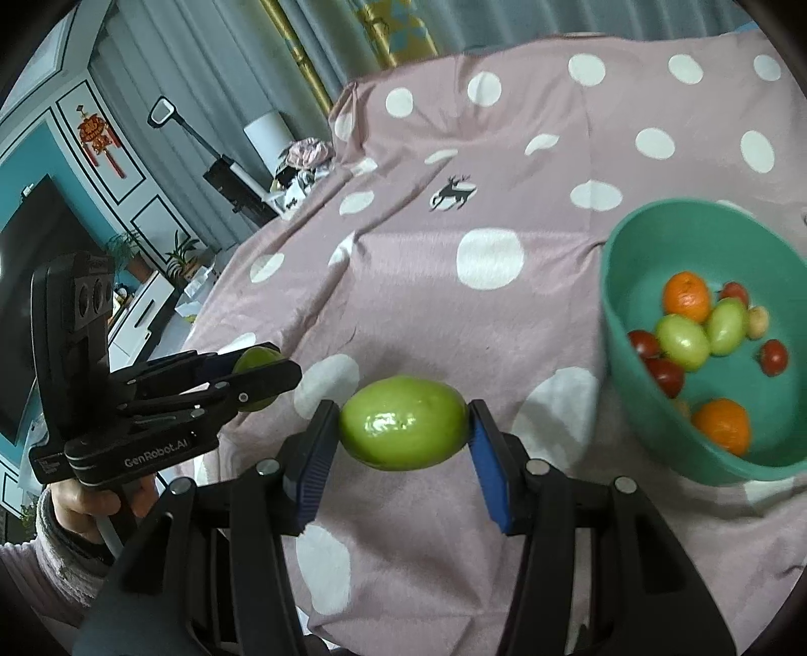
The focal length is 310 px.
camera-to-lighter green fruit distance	0.097 m
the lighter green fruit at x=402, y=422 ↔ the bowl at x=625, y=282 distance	0.189 m
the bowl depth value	0.179 m
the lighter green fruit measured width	0.047 m
